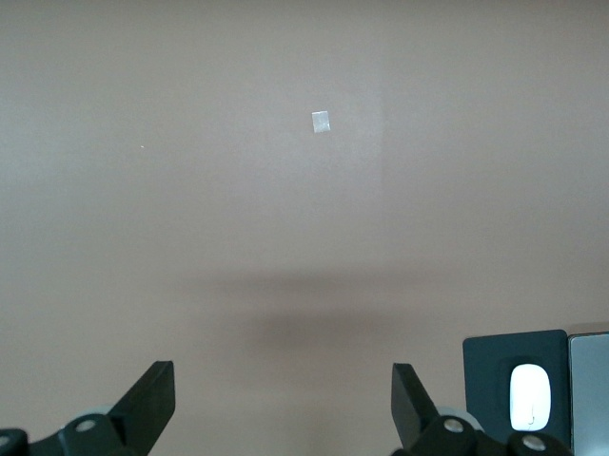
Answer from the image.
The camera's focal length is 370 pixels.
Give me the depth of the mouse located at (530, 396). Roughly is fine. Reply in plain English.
The mouse located at (530, 396) sits 22in from the camera.
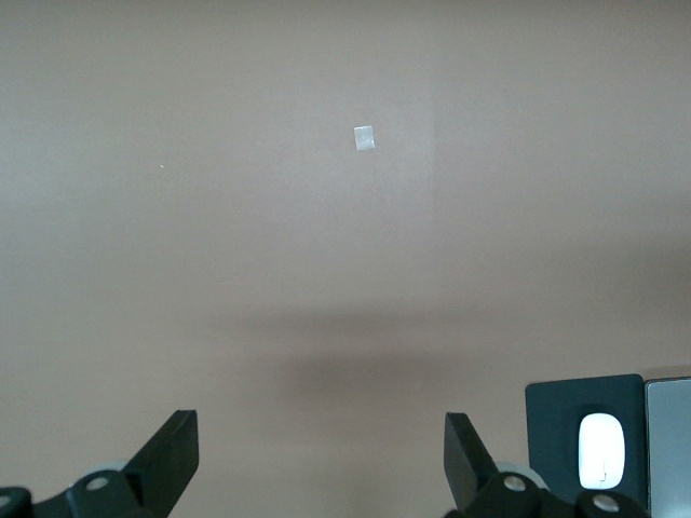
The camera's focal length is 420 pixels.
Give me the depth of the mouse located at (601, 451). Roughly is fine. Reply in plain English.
The mouse located at (601, 451) sits 22in from the camera.
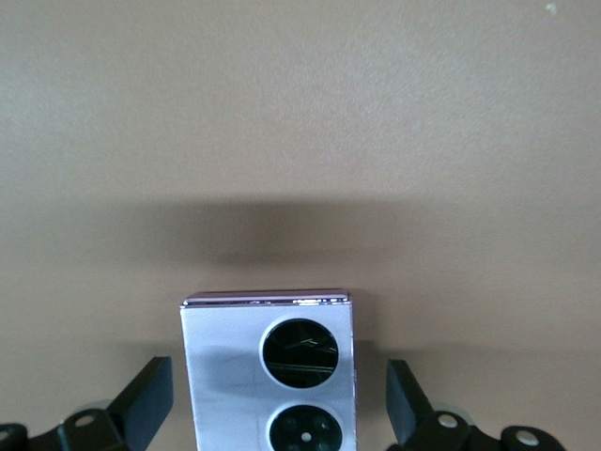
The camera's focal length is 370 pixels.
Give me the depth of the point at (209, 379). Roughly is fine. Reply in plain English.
The point at (209, 379) sits 6in from the camera.
